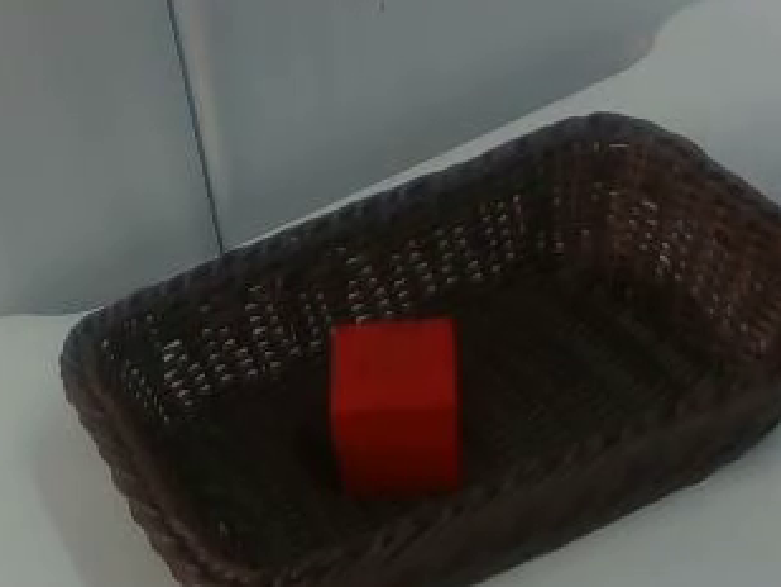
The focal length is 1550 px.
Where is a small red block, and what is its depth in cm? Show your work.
Position in the image: (395, 390)
Edges: (391, 321), (399, 495)
Apparent size = √((399 - 391)² + (495 - 321)²) = 174 px
Actual size ≈ 7.0 cm
Distance = focal length · actual size / apparent size = 1550 · 7.0 / 174 = 62.4 cm
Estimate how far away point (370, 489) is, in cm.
63.1
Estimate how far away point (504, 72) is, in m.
0.856
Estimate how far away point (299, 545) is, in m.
0.624
